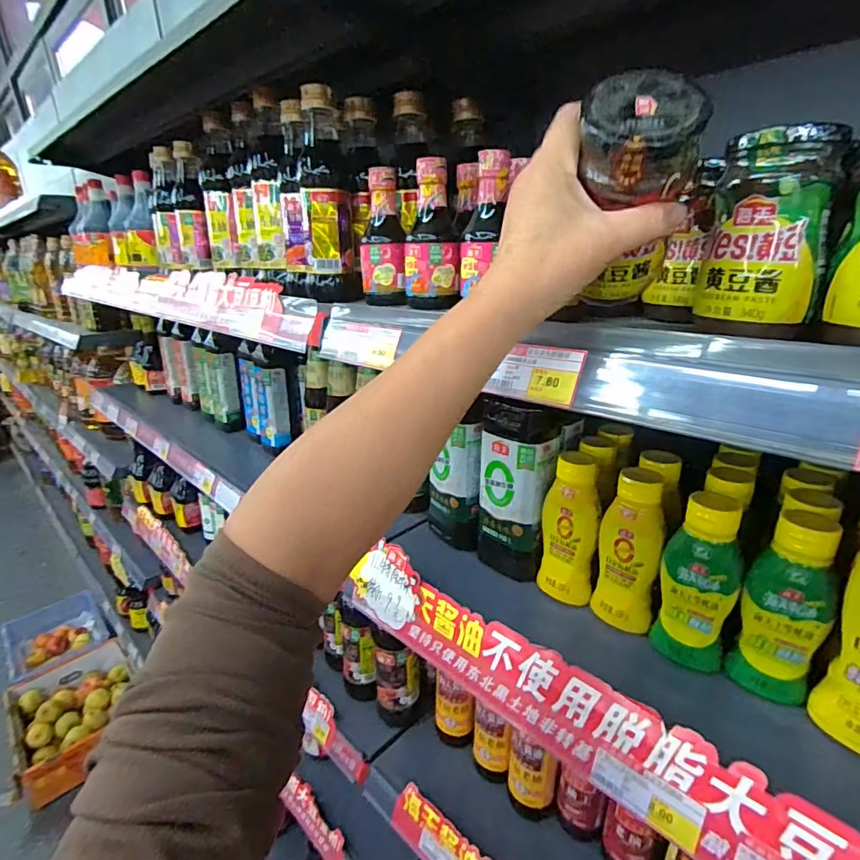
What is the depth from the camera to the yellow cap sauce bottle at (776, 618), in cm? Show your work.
Edges: (810, 512), (766, 700)
True span across the line of sight: about 15.6 cm
Span in pixels = sqrt((810 - 766)^2 + (700 - 512)^2) = 193 px
Focal length: about 500 px
Distance = focal length * true span / span in pixels = 500 * 15.6 / 193 = 40.4 cm
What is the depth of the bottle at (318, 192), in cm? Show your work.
Edges: (318, 83), (324, 302)
True span across the line of sight: about 27.1 cm
Span in pixels = sqrt((324 - 318)^2 + (302 - 83)^2) = 219 px
Distance = focal length * true span / span in pixels = 500 * 27.1 / 219 = 61.9 cm
